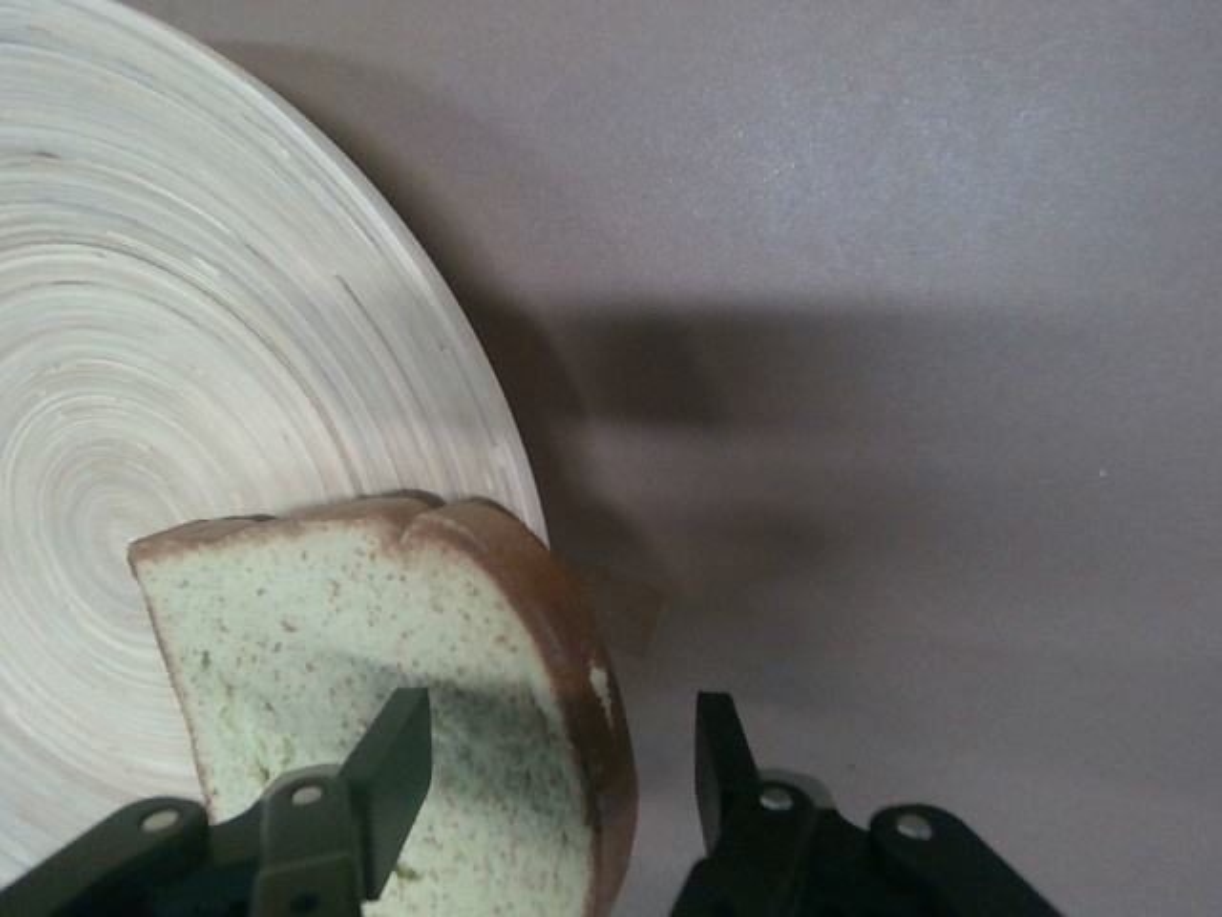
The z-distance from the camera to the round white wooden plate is 19.4cm.
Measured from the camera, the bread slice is 17.9cm away.
